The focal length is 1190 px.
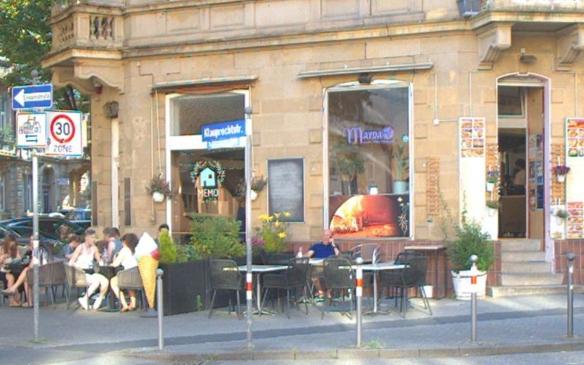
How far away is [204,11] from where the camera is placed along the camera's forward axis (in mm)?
23732

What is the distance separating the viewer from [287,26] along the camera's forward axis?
2294 centimetres

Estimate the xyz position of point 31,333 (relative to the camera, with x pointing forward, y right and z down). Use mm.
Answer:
(17084, -3784, 2087)

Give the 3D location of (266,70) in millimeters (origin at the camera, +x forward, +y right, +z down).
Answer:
(23180, -508, -2076)

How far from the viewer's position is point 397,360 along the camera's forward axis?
13643 mm

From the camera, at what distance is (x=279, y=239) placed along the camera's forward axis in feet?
72.3

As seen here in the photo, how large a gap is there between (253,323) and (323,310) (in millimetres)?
1990

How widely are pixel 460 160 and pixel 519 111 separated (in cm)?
617

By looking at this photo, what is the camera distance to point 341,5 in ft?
74.1

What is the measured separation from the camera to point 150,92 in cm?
2433

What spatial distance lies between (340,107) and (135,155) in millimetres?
4325

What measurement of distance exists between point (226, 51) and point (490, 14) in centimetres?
555

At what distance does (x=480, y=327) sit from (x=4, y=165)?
48765 millimetres

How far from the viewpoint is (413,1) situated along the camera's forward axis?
21915 mm

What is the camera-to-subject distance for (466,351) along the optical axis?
14471mm

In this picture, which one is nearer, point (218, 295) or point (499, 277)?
point (218, 295)

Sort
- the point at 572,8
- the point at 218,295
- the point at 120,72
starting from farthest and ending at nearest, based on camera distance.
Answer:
the point at 120,72, the point at 572,8, the point at 218,295

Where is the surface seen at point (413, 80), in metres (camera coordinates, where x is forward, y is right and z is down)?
(21.90, 2.23, -1.78)

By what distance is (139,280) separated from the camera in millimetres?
19536

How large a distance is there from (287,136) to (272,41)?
1773 millimetres

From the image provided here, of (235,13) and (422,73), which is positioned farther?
(235,13)

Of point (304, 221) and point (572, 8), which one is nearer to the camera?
point (572, 8)

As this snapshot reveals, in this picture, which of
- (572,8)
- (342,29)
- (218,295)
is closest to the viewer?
(218,295)
